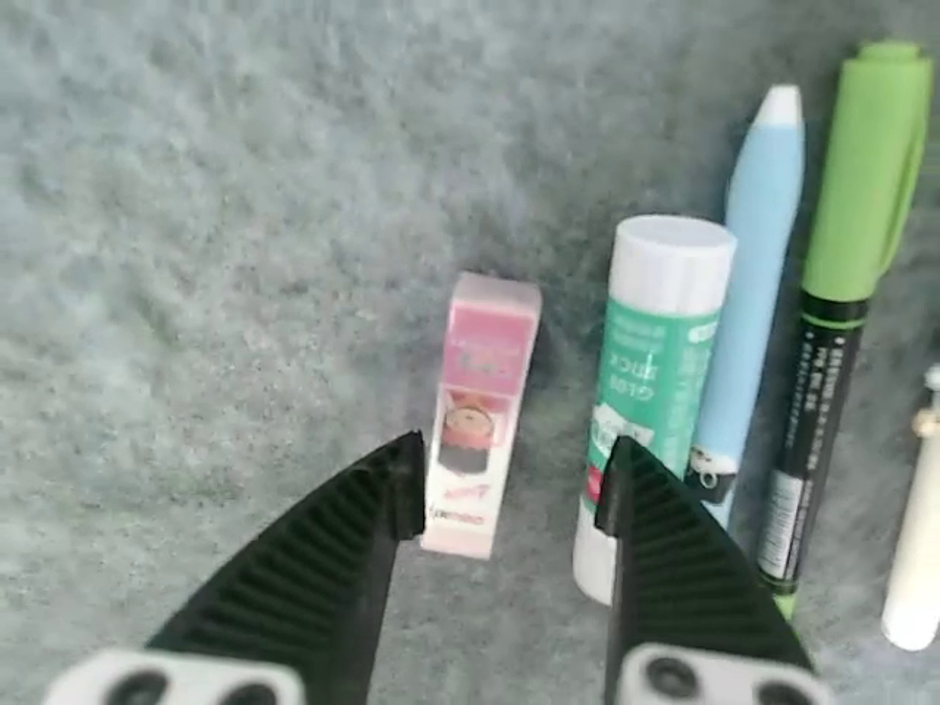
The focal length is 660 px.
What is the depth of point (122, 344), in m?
0.142
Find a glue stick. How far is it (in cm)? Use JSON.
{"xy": [646, 382], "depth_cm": 12.1}
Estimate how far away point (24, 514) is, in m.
0.164
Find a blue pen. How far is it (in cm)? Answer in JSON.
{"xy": [742, 294], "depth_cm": 12.2}
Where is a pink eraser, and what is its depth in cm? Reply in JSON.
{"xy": [478, 411], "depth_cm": 12.8}
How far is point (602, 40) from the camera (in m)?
0.113
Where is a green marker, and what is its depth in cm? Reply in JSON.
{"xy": [837, 250], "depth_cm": 11.6}
